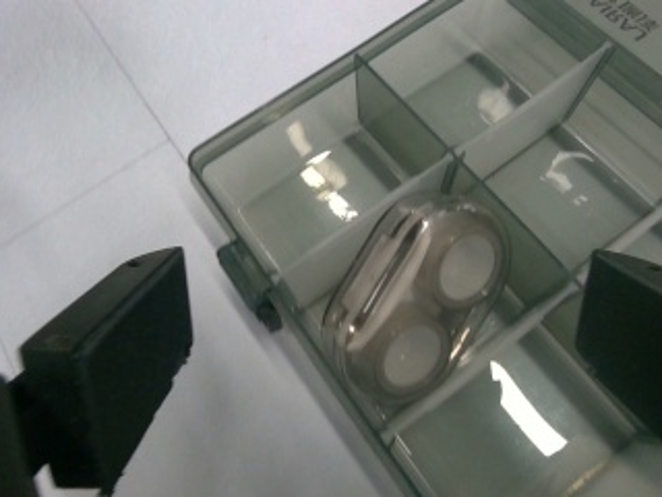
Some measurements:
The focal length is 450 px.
What's the distance from my viewpoint to the organizer box near 247,145?
A) 27.3 cm
B) 14.7 cm
B
Tell me the distance between the camera and point 87,307.
A) 7.1 cm
B) 5.0 cm
A
Does point 576,235 fall at a range of less than 20 cm from the camera?
A) No
B) Yes
B
Which is closer to the camera if you compare point 445,274 and point 311,417?
A) point 445,274
B) point 311,417
A
depth from camera for point 21,220
A) 18.3 cm
B) 11.8 cm
C) 7.6 cm
A
At what distance from the camera does point 292,396 appear?
A) 15.0 cm
B) 8.6 cm
A
Compute the depth of point 342,220 in camera coordinates.
A) 16.9 cm
B) 27.2 cm
C) 10.6 cm
A
